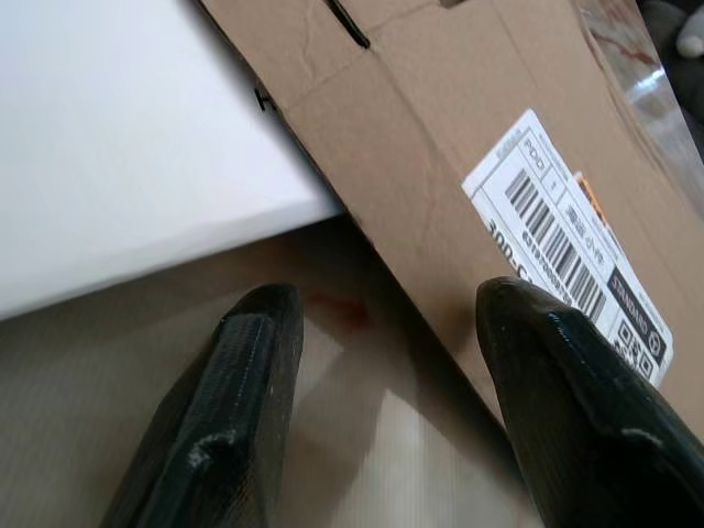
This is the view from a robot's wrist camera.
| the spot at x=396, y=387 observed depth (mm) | 114 |
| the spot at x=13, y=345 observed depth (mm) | 75 |
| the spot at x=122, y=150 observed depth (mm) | 80 |
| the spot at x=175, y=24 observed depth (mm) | 88 |
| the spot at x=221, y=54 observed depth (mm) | 92 |
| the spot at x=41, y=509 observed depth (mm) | 69 |
